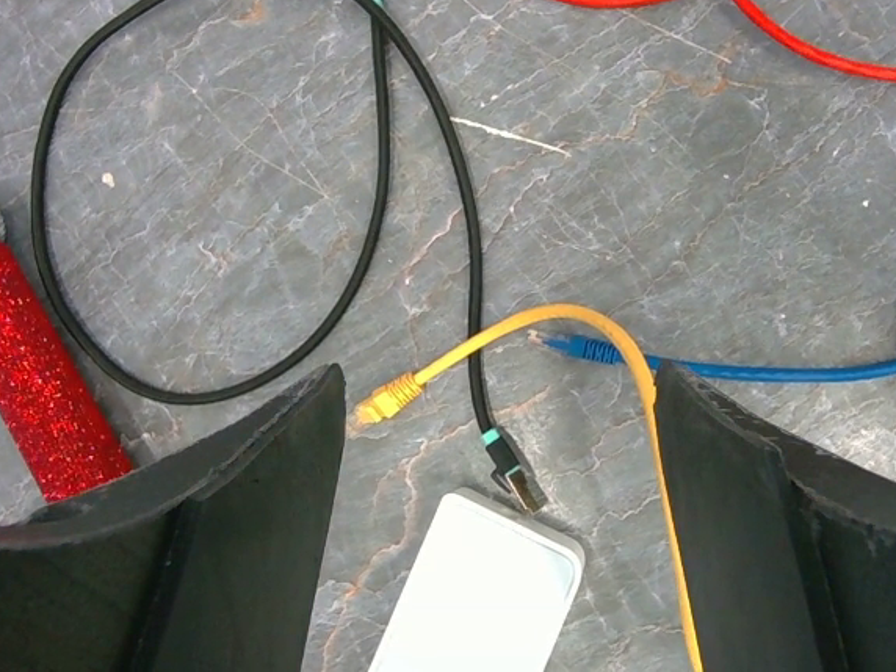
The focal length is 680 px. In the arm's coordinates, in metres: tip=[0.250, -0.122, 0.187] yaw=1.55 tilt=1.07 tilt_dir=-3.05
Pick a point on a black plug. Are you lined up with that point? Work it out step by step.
Black plug: at (513, 476)
Where the gripper would land if lowered straight down: (578, 402)
Gap right in the picture ~ -0.029 m
Gap up in the picture ~ -0.035 m
Picture right, in the arm's axes = (cos(yaw), sin(yaw)) = (cos(1.55), sin(1.55)) = (0.021, 1.000)
Picture up, in the arm's axes = (-sin(yaw), cos(yaw)) = (-1.000, 0.021)
Move = gap right * picture right + gap up * picture up = -0.029 * (0.021, 1.000) + (-0.035) * (-1.000, 0.021) = (0.034, -0.030) m
Target = tip + move = (0.250, -0.122) + (0.034, -0.030) = (0.284, -0.152) m
Distance to move = sqrt(0.034**2 + (-0.030)**2) = 0.045 m
Lined up (within 0.02 m)? 0.045 >= 0.02, so no
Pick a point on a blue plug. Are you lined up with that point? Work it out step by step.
Blue plug: at (572, 343)
Where the gripper would land if lowered straight down: (578, 402)
Gap right in the picture ~ -0.001 m
Gap up in the picture ~ 0.026 m
Picture right, in the arm's axes = (cos(yaw), sin(yaw)) = (cos(1.55), sin(1.55)) = (0.021, 1.000)
Picture up, in the arm's axes = (-sin(yaw), cos(yaw)) = (-1.000, 0.021)
Move = gap right * picture right + gap up * picture up = -0.001 * (0.021, 1.000) + 0.026 * (-1.000, 0.021) = (-0.026, 0.000) m
Target = tip + move = (0.250, -0.122) + (-0.026, 0.000) = (0.224, -0.122) m
Distance to move = sqrt((-0.026)**2 + 0.000**2) = 0.026 m
Lined up (within 0.02 m)? 0.026 >= 0.02, so no
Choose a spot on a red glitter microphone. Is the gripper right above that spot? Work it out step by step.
Red glitter microphone: at (7, 343)
Where the gripper would land if lowered straight down: (578, 402)
Gap right in the picture ~ -0.284 m
Gap up in the picture ~ 0.029 m
Picture right, in the arm's axes = (cos(yaw), sin(yaw)) = (cos(1.55), sin(1.55)) = (0.021, 1.000)
Picture up, in the arm's axes = (-sin(yaw), cos(yaw)) = (-1.000, 0.021)
Move = gap right * picture right + gap up * picture up = -0.284 * (0.021, 1.000) + 0.029 * (-1.000, 0.021) = (-0.035, -0.283) m
Target = tip + move = (0.250, -0.122) + (-0.035, -0.283) = (0.215, -0.405) m
Distance to move = sqrt((-0.035)**2 + (-0.283)**2) = 0.285 m
Lined up (within 0.02 m)? 0.285 >= 0.02, so no
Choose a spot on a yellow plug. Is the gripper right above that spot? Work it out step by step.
Yellow plug: at (386, 397)
Where the gripper would land if lowered straight down: (578, 402)
Gap right in the picture ~ -0.093 m
Gap up in the picture ~ 0.002 m
Picture right, in the arm's axes = (cos(yaw), sin(yaw)) = (cos(1.55), sin(1.55)) = (0.021, 1.000)
Picture up, in the arm's axes = (-sin(yaw), cos(yaw)) = (-1.000, 0.021)
Move = gap right * picture right + gap up * picture up = -0.093 * (0.021, 1.000) + 0.002 * (-1.000, 0.021) = (-0.004, -0.093) m
Target = tip + move = (0.250, -0.122) + (-0.004, -0.093) = (0.246, -0.215) m
Distance to move = sqrt((-0.004)**2 + (-0.093)**2) = 0.093 m
Lined up (within 0.02 m)? 0.093 >= 0.02, so no
